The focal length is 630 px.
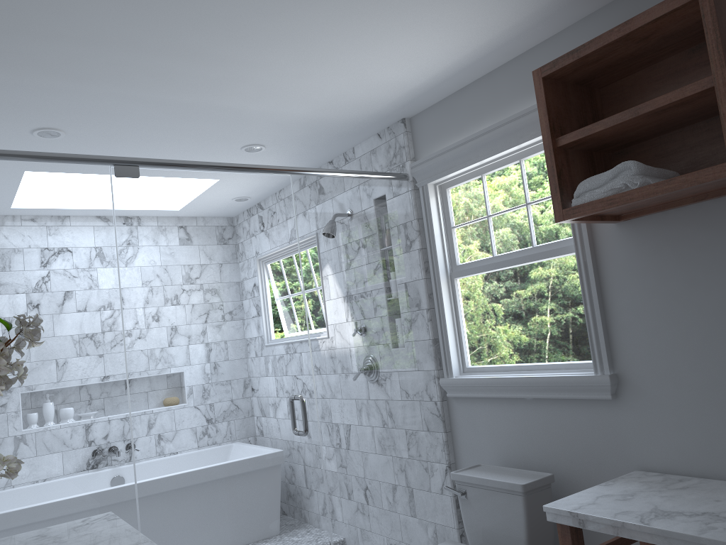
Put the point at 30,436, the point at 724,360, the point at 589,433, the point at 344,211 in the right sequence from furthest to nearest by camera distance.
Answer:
the point at 344,211, the point at 30,436, the point at 589,433, the point at 724,360

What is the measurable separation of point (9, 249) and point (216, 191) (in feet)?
7.46

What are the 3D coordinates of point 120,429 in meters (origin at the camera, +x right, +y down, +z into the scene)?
(-2.32, 1.50, 6.01)

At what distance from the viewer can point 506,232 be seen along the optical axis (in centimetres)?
1542

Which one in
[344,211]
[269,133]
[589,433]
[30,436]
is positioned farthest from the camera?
[344,211]

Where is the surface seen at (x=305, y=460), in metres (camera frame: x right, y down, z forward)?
(-0.55, 1.81, 6.04)

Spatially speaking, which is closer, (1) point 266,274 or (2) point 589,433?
(2) point 589,433

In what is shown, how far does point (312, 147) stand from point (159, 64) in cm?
137

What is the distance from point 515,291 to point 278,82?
505 inches

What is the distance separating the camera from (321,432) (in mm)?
6015

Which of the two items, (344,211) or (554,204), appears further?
(344,211)

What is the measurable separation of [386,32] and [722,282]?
152cm

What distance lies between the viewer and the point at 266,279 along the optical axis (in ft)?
24.1

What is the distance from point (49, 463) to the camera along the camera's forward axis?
5704 millimetres

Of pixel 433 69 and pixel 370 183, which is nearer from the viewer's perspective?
pixel 433 69

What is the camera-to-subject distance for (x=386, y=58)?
2.67m

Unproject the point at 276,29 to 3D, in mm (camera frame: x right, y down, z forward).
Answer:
(-318, -896, 2319)

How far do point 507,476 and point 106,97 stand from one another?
7.83 feet

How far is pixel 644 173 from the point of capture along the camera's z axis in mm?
2037

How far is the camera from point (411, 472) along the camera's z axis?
18.5 ft

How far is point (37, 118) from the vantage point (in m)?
2.86

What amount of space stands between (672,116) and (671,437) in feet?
3.74

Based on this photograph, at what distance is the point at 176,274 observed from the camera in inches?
283
